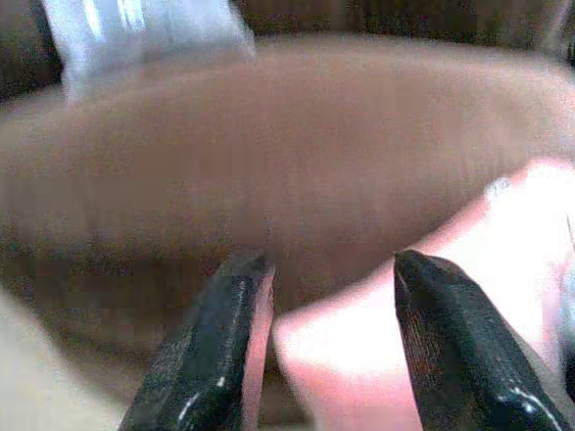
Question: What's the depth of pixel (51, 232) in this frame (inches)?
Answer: approx. 13.0 in

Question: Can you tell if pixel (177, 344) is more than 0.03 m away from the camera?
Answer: yes

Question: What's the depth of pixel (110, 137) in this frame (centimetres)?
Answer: approx. 36.1 cm

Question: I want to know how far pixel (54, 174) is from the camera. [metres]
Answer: approx. 0.343 m

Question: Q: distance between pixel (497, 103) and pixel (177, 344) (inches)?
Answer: approx. 16.1 in

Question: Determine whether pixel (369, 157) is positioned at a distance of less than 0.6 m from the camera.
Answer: yes

